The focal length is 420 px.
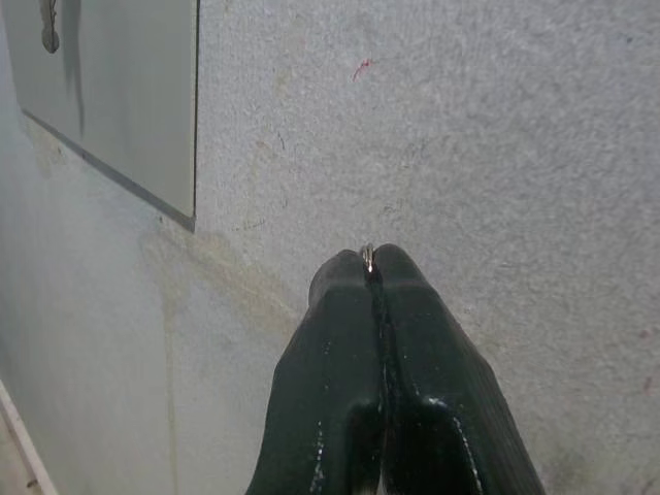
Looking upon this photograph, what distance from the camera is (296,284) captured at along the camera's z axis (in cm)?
16.8

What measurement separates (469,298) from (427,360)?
6.3 centimetres

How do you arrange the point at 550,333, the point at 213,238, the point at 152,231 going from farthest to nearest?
the point at 152,231 > the point at 213,238 > the point at 550,333

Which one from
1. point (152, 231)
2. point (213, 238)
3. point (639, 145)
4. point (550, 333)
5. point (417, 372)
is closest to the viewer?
point (417, 372)

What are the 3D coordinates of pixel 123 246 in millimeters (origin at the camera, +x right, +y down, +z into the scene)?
(-142, 6, 284)

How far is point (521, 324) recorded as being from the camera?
0.110 meters

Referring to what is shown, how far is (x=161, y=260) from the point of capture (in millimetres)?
248

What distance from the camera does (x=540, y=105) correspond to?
0.312 ft

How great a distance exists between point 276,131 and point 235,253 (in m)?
0.064

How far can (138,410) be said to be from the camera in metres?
0.345

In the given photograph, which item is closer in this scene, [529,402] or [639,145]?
[639,145]

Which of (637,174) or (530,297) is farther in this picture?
(530,297)

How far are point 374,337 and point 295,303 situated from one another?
0.108m

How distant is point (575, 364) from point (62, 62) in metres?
0.328

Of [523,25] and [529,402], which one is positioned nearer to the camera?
[523,25]

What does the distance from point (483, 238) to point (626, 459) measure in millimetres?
62

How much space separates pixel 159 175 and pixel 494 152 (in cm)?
17.5

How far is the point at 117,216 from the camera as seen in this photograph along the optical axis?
278 mm

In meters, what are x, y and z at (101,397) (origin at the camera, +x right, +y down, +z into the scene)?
(-0.232, 0.160, 0.420)

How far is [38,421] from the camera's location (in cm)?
76.0

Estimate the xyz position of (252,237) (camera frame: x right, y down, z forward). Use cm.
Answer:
(-3.4, -0.1, 18.1)

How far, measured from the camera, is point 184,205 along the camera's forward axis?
211mm

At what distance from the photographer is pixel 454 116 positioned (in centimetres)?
10.9
